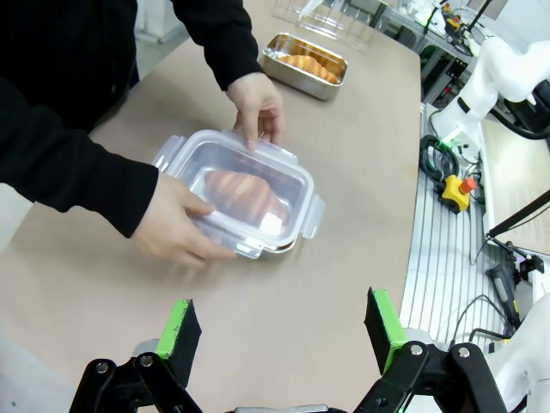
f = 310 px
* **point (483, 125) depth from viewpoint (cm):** 100.1
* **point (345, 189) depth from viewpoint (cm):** 54.5
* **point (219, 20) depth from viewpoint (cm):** 38.6
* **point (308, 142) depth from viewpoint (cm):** 57.6
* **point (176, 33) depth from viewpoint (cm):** 204.7
